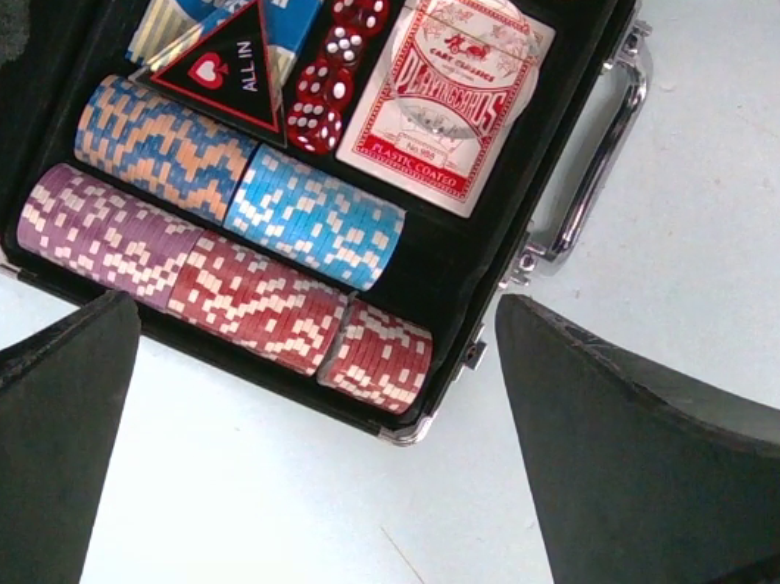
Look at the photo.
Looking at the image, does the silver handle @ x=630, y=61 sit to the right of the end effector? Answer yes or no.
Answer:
Yes.
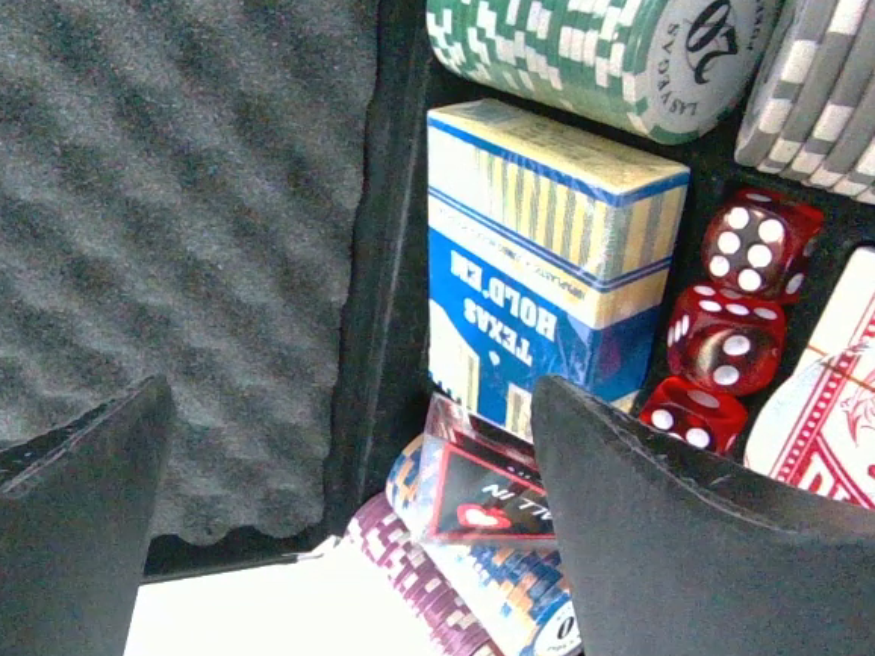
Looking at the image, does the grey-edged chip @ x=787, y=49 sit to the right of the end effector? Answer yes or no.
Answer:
Yes.
